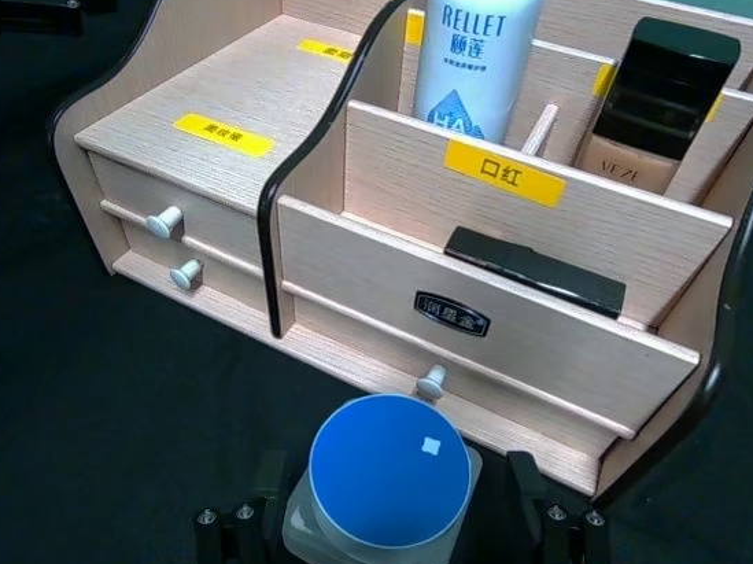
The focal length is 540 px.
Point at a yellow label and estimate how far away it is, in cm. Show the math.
Location: (504, 173)
Edge pixels: (446, 151), (562, 195)
Span in the image = √((562 − 446)² + (195 − 151)²) = 124 px
Physical span ≈ 5.0 cm
Distance from the camera = focal length × physical span / span in the image = 540 × 5.0 / 124 = 21.8 cm
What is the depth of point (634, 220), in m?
0.207
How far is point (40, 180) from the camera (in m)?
0.350
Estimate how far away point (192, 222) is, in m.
0.249
